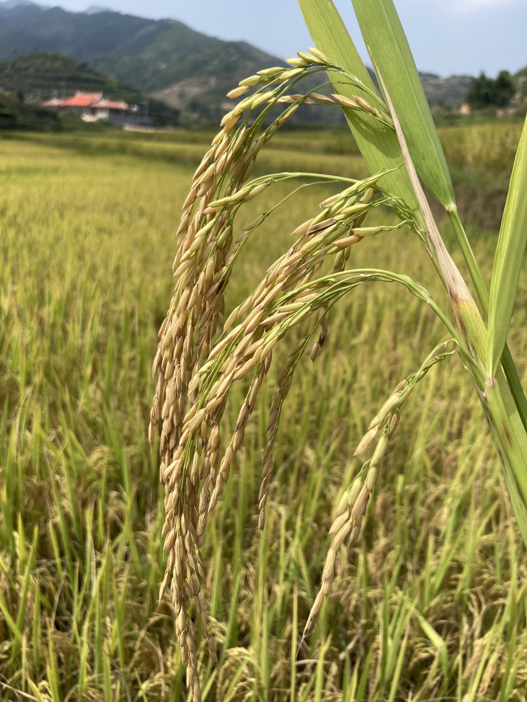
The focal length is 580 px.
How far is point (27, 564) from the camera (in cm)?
18.6
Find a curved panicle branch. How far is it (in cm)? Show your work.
Location: (262, 328)
Endpoints: (193, 697), (321, 58)
Apparent span = √((321 - 193)² + (697 - 58)²) = 652 px
Real span ≈ 20.0 cm
Depth = focal length × real span / apparent span = 580 × 20.0 / 652 = 17.8 cm
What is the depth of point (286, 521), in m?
0.19
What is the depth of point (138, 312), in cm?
20.6
